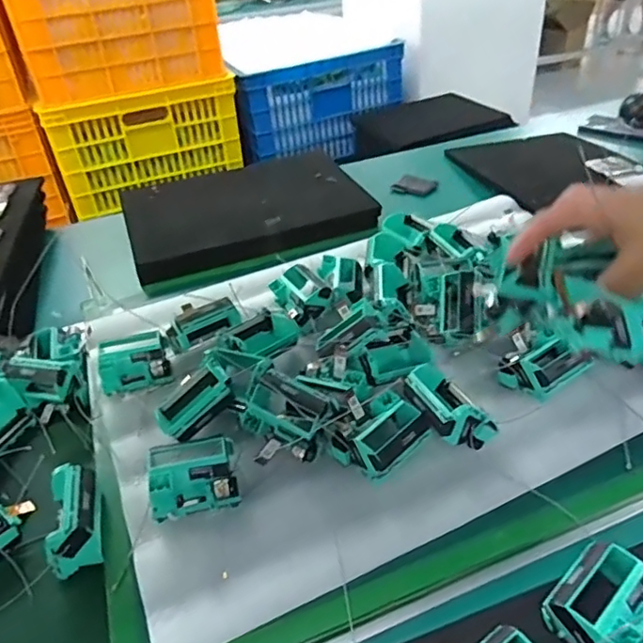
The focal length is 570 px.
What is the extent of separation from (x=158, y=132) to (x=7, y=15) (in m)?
0.392

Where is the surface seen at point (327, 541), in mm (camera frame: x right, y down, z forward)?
(5, 165, 429)

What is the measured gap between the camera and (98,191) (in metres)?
1.492

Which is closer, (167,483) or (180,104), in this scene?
(167,483)

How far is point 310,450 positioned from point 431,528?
115 mm

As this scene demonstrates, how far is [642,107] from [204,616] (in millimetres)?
1280

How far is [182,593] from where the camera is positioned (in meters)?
0.415

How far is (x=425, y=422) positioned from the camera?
0.481 metres

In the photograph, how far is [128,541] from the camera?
45.6 centimetres

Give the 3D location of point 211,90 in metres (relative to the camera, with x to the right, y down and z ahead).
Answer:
(-0.282, -0.590, 1.460)

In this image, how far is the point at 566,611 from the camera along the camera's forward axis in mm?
358

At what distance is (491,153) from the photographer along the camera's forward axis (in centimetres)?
113.1

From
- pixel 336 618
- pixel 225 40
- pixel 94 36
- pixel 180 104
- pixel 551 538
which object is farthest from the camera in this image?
pixel 225 40

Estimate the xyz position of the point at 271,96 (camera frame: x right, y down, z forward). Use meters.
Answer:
(-0.135, -0.603, 1.530)

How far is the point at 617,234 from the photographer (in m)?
0.379

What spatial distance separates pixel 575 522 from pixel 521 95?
1.897 meters

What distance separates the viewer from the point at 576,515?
447 mm

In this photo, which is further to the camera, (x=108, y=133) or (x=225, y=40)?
(x=225, y=40)

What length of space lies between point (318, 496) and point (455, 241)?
40.6cm

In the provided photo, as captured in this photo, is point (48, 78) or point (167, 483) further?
point (48, 78)

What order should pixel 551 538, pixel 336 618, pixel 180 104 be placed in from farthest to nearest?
pixel 180 104 > pixel 551 538 > pixel 336 618

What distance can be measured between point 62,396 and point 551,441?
471 millimetres

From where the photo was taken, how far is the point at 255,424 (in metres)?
0.494
